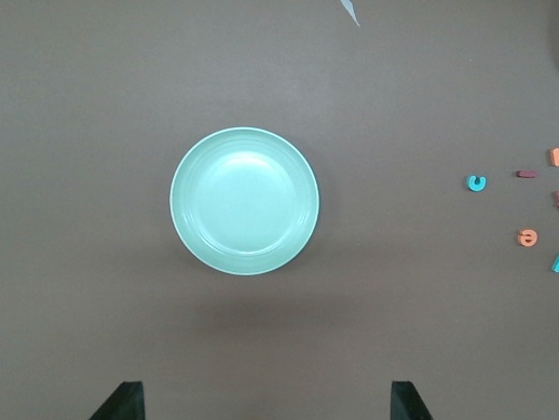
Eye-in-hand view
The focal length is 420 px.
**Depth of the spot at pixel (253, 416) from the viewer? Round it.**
0.63 meters.

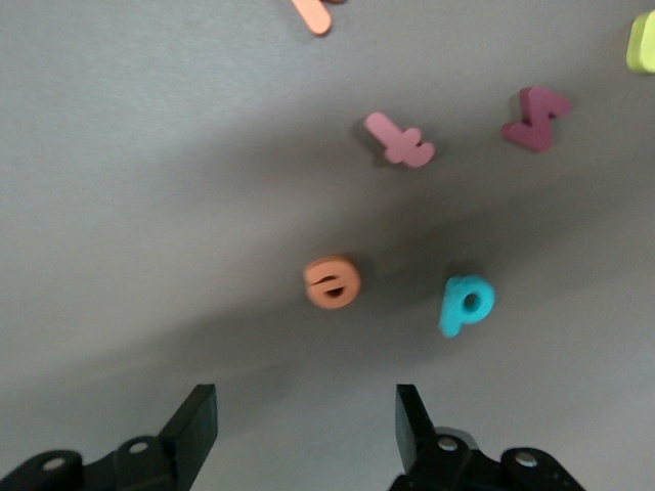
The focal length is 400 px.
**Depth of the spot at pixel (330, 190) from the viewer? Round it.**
0.18 meters.

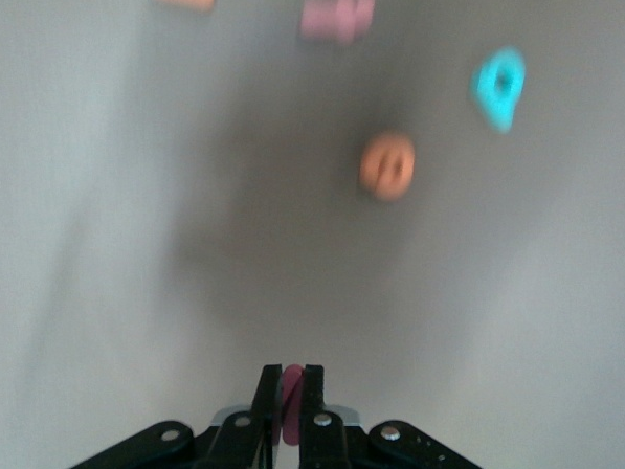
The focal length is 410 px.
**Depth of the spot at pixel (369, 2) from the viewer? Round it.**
0.18 meters.

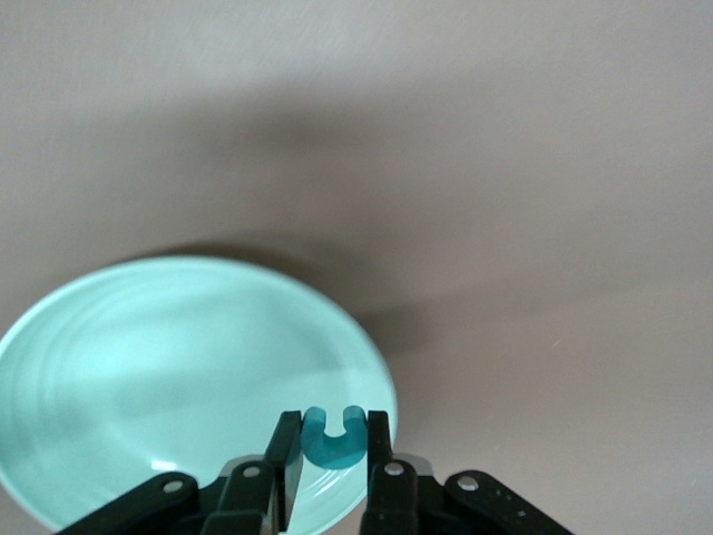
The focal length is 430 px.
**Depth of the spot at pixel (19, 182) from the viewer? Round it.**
0.18 meters.

